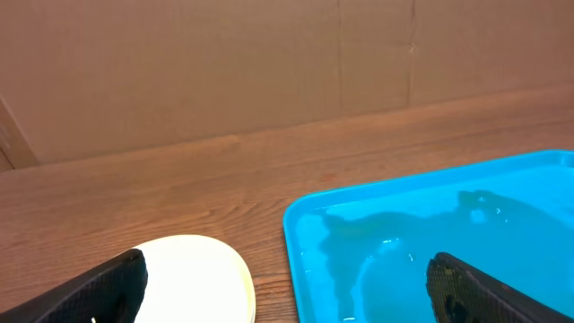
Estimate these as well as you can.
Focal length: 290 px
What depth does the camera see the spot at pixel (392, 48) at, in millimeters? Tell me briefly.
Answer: The estimated depth of the spot at pixel (392, 48) from the camera is 572 millimeters.
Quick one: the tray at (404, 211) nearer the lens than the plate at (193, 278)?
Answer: no
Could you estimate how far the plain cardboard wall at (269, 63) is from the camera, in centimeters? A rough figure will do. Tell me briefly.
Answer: The camera is separated from the plain cardboard wall at (269, 63) by 56 centimeters.
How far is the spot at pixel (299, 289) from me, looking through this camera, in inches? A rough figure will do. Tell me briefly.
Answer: Measured from the camera, the spot at pixel (299, 289) is 10 inches away.
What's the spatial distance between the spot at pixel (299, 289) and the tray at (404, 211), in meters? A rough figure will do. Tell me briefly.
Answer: The spot at pixel (299, 289) and the tray at (404, 211) sit about 0.16 meters from each other.
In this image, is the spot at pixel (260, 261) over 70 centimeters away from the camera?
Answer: no
